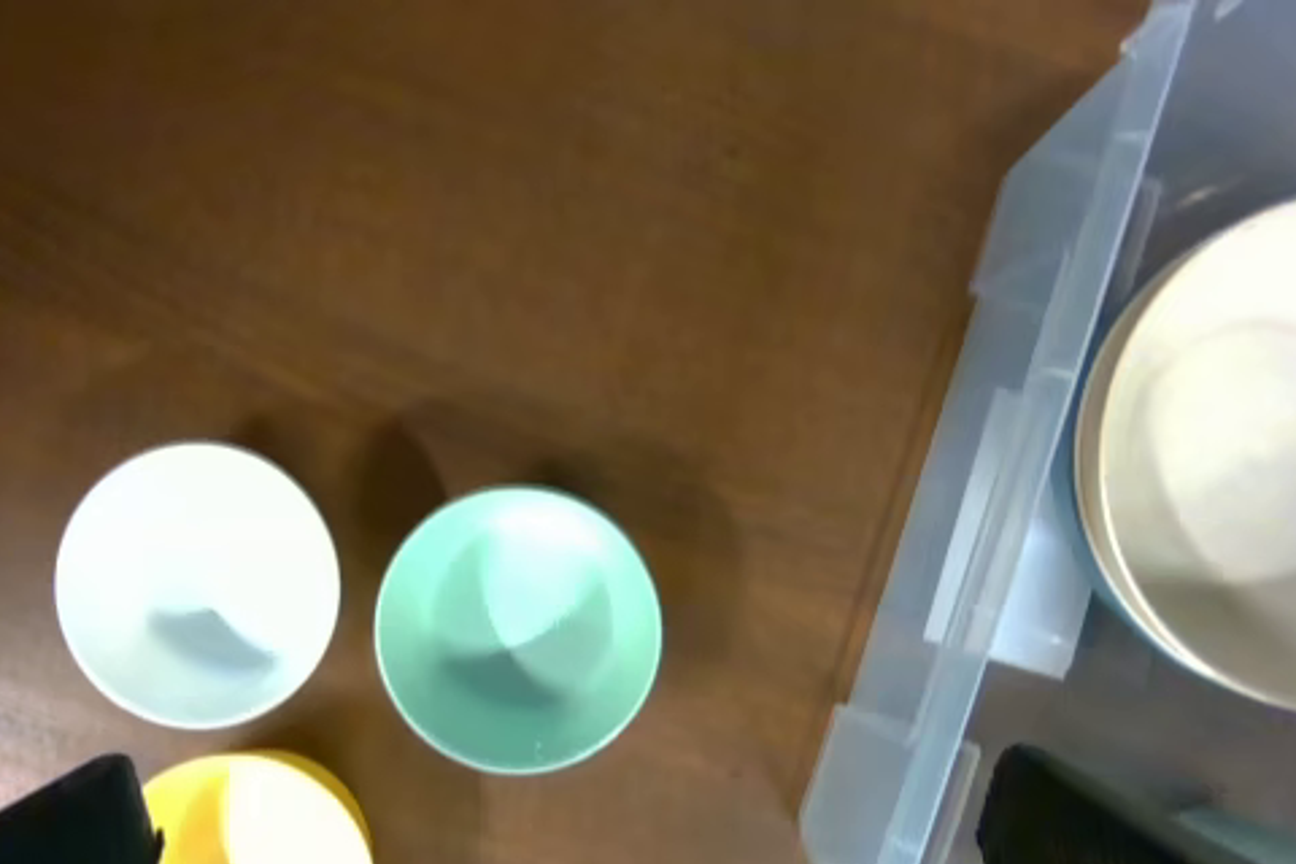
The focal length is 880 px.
Which direction, right or left, gets the container at x=1262, y=106 over to the white bowl at x=201, y=576?
Left
Regarding the picture, is the white bowl at x=201, y=576 down or up from the container at x=1262, y=106?
Down
If the robot picked up the container at x=1262, y=106, which way would it have to carry it in the image to reach the mint cup, down or up?
Down
Compared with 210 millimetres, is the white bowl at x=201, y=576 wider?
No
Which side of the image would the container at x=1262, y=106 move toward on its way to the mint cup, the left or the right?
Left
